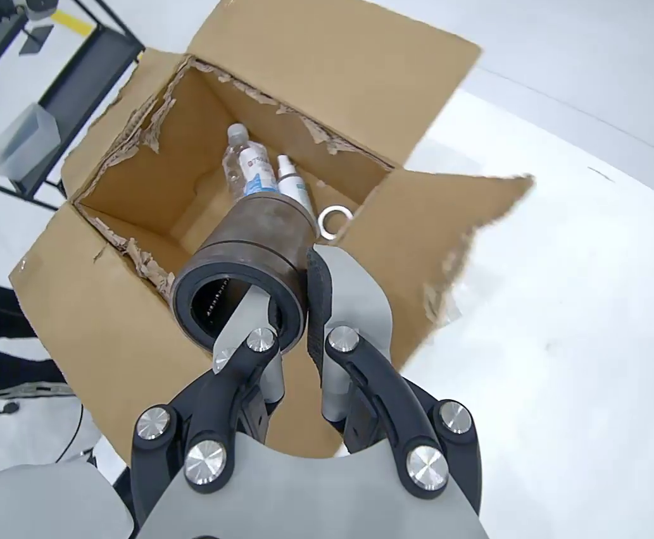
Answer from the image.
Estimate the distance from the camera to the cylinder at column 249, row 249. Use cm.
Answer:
about 10.6 cm
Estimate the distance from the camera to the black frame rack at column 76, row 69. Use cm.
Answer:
about 116.8 cm
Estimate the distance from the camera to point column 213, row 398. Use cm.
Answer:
about 6.9 cm
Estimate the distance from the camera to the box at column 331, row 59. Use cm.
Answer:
about 28.0 cm
